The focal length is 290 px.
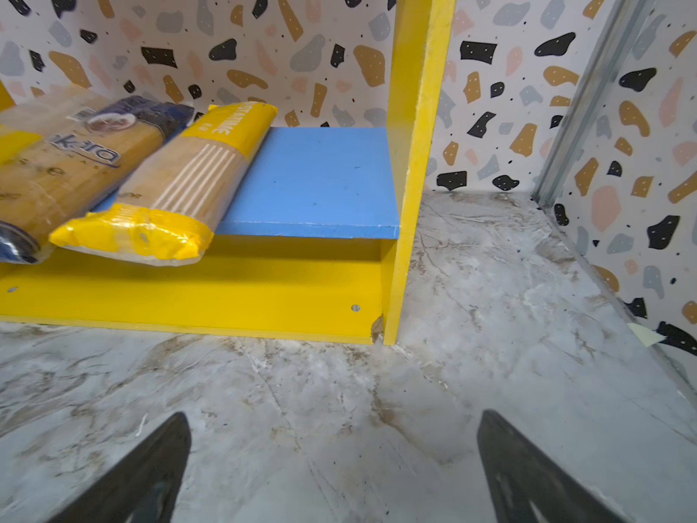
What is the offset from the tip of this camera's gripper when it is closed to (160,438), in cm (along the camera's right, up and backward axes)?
(-4.6, 0.5, 1.7)

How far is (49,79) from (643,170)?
91.6cm

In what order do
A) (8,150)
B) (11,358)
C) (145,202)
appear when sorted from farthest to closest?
1. (11,358)
2. (8,150)
3. (145,202)

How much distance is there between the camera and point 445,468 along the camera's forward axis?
0.235 m

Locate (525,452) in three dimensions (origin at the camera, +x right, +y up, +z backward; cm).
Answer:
(4.4, -4.5, -7.6)

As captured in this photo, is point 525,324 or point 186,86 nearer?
point 525,324

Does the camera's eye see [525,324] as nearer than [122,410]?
No

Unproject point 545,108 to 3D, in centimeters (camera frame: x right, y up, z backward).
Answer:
(32.0, 23.3, -49.2)

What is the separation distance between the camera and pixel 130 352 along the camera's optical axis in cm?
29.8

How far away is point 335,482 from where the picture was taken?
0.739 ft

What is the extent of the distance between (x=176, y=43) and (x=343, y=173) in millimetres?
397

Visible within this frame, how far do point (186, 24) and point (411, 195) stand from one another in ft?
1.550

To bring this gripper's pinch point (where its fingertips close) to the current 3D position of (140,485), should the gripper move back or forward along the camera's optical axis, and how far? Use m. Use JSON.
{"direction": "back", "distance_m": 0.026}

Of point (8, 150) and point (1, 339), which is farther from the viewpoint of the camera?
point (1, 339)

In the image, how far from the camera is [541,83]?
471 mm

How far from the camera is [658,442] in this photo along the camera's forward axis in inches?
9.99

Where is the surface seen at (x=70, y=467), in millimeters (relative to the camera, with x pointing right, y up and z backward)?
(-223, -154, -225)

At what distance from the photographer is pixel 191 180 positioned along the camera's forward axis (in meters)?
0.205

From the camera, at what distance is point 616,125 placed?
1.446 feet

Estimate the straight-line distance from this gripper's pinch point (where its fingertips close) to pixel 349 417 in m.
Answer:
0.183

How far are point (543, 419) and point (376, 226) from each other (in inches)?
8.54

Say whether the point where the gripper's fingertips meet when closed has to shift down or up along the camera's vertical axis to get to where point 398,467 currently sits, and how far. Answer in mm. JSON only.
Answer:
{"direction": "down", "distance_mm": 102}

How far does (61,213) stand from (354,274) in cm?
27.6

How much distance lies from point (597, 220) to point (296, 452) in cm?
52.5

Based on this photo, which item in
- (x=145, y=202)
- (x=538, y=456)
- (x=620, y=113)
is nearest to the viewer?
(x=538, y=456)

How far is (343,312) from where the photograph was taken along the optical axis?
32.6 centimetres

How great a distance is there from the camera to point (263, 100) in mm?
494
